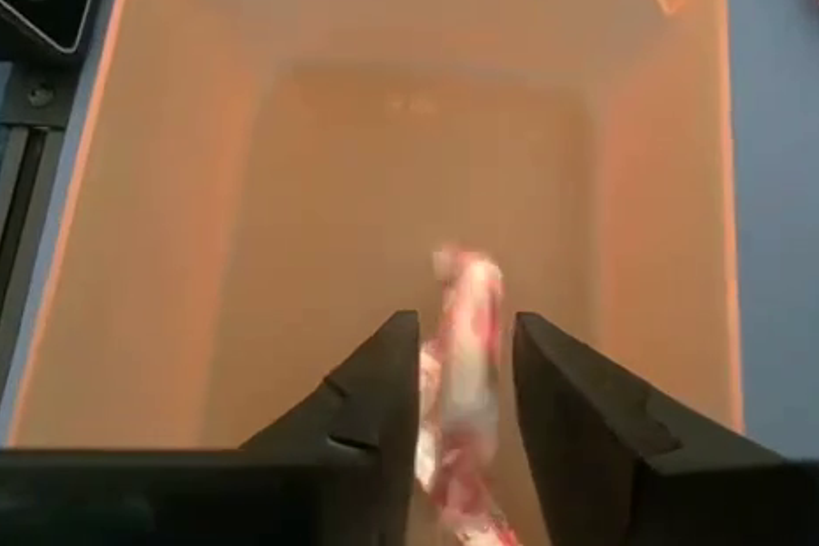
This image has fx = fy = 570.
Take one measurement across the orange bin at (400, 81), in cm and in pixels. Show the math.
Real span ≈ 12.3 cm
Edges: (74, 180), (731, 180)
Span in the image = 731 − 74 = 657 px
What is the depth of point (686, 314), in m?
0.12
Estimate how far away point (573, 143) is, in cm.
17.8
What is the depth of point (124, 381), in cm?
12.4
